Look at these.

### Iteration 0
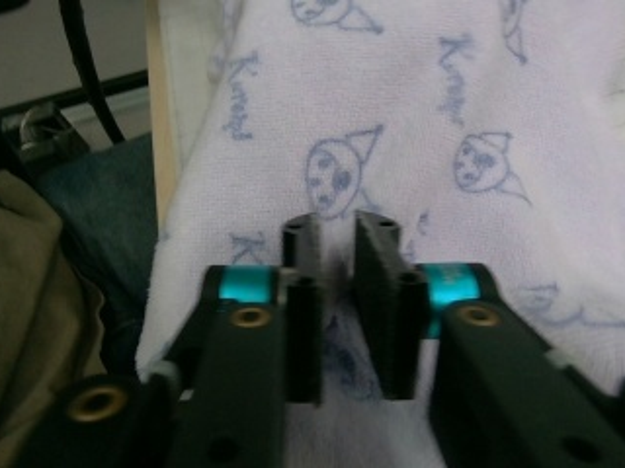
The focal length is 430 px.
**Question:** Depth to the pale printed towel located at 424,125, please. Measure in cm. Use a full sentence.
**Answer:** From the viewpoint of this photo, the pale printed towel located at 424,125 is 17.4 cm away.


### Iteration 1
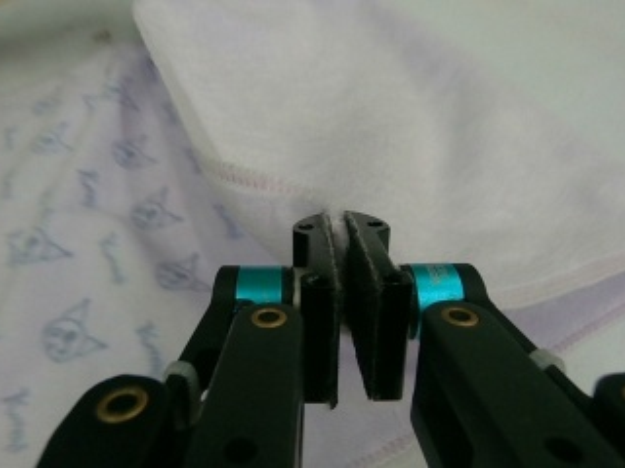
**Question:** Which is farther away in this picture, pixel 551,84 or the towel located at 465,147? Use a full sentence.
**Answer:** Ranking pixel 551,84 and the towel located at 465,147 by depth, the farther comes out as pixel 551,84.

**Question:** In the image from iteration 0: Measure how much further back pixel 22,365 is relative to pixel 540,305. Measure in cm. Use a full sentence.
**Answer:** The difference in camera distance, pixel 22,365 minus pixel 540,305, is 7.2 cm.

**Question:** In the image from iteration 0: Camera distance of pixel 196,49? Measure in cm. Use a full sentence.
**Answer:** The estimated depth of pixel 196,49 from the camera is 27.1 cm.

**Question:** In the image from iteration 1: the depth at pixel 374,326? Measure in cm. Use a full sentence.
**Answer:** Pixel 374,326 lies at roughly 8.2 cm from the camera.

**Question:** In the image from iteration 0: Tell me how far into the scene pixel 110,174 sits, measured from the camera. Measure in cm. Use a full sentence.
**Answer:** Along the camera's viewing axis, pixel 110,174 is 32.1 cm out.

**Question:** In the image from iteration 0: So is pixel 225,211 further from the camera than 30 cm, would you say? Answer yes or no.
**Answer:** no

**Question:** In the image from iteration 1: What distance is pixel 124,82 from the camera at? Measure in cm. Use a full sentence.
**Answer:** Pixel 124,82 has a depth from the camera of 30.6 cm.

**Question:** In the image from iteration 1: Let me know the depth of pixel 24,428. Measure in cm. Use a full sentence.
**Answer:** The depth at pixel 24,428 is 16.2 cm.

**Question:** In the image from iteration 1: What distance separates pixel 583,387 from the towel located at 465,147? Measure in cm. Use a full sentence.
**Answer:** The vector from pixel 583,387 to the towel located at 465,147 has a length of 11.5 cm.

